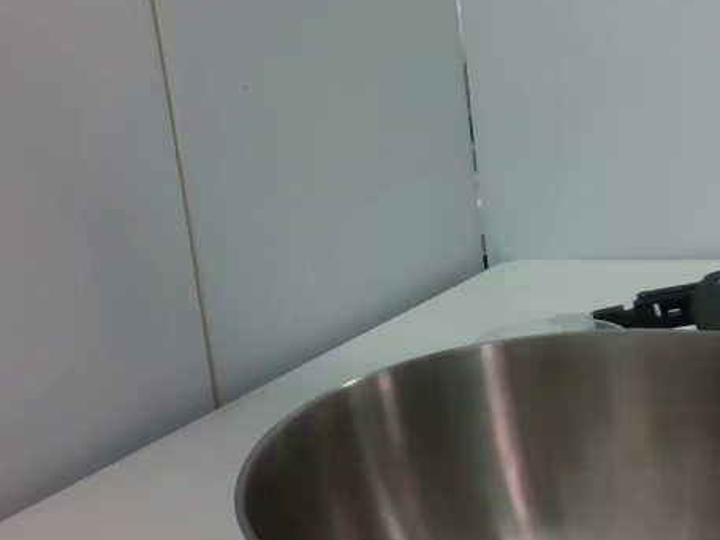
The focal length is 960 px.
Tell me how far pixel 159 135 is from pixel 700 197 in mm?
463

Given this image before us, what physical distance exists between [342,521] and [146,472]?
0.23 meters

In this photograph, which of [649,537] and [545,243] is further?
[545,243]

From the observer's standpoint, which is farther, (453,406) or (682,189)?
(682,189)

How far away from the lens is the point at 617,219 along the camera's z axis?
0.86m

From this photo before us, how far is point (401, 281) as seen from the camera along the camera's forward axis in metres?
0.83

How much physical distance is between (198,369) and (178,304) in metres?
0.05

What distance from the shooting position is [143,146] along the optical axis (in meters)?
0.60

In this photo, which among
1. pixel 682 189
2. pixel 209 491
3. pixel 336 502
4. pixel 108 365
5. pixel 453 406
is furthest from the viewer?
pixel 682 189

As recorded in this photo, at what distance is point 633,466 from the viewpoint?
389 mm

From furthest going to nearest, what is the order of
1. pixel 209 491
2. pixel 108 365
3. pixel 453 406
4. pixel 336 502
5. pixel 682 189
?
pixel 682 189 → pixel 108 365 → pixel 209 491 → pixel 453 406 → pixel 336 502

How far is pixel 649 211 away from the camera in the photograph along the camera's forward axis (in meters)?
0.84

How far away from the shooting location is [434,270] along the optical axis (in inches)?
34.41

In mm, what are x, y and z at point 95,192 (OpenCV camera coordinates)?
(-157, -46, 575)

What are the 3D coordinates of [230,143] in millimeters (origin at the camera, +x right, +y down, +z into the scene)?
(-89, -87, 660)

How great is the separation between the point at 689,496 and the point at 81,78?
39.7cm

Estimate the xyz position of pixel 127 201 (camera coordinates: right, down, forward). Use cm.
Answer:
(-14.3, -4.2, 59.4)

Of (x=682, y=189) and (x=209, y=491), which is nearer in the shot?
(x=209, y=491)

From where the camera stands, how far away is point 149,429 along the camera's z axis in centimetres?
62.0

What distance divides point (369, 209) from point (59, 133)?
11.83 inches

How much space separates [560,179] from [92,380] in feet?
1.57

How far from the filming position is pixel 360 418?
0.38 m

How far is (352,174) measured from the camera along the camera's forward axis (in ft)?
2.52
